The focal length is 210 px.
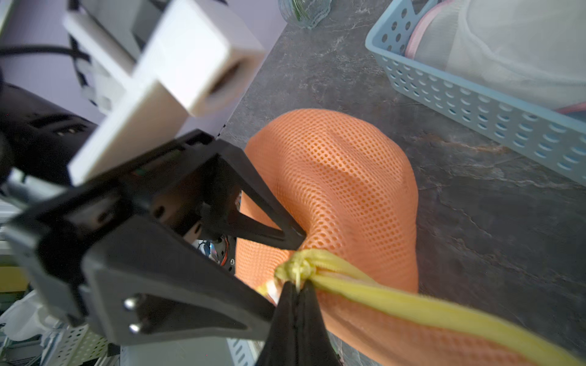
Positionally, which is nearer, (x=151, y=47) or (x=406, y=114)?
(x=151, y=47)

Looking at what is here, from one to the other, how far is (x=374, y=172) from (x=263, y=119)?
359 millimetres

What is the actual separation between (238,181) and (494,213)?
0.23 m

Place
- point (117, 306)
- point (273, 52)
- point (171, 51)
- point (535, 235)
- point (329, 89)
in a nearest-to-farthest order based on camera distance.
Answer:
point (171, 51) → point (117, 306) → point (535, 235) → point (329, 89) → point (273, 52)

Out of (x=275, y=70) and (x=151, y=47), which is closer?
(x=151, y=47)

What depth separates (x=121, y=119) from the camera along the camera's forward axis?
7.0cm

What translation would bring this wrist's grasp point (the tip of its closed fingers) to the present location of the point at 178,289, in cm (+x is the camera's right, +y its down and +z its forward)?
(-4.5, -1.1, -1.7)

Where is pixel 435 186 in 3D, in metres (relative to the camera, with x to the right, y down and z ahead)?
(0.152, 0.009, 0.222)

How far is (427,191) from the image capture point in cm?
22.5

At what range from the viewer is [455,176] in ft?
0.70

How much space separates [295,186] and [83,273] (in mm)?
104

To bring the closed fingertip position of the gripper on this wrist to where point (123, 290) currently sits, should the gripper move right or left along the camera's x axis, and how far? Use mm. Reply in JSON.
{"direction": "left", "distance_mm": 65}

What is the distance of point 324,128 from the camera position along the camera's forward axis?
145mm

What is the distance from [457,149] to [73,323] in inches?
12.15

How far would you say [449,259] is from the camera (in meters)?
0.20

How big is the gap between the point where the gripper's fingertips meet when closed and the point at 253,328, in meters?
0.02

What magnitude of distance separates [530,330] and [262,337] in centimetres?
21.3

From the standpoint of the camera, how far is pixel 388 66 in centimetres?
23.5

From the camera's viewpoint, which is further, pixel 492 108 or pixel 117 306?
pixel 492 108

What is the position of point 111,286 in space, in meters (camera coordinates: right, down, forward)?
(-0.069, 0.038, 0.077)

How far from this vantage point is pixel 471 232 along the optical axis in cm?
19.4

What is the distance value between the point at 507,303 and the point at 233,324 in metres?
0.22

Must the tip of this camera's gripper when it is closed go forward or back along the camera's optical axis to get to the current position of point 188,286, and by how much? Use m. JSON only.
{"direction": "back", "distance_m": 0.017}

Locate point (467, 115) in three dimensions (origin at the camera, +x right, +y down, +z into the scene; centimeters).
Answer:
(16.5, -5.5, 19.5)

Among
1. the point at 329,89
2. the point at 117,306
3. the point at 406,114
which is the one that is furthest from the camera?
the point at 329,89

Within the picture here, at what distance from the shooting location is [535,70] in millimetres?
163

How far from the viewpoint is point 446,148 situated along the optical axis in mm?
226
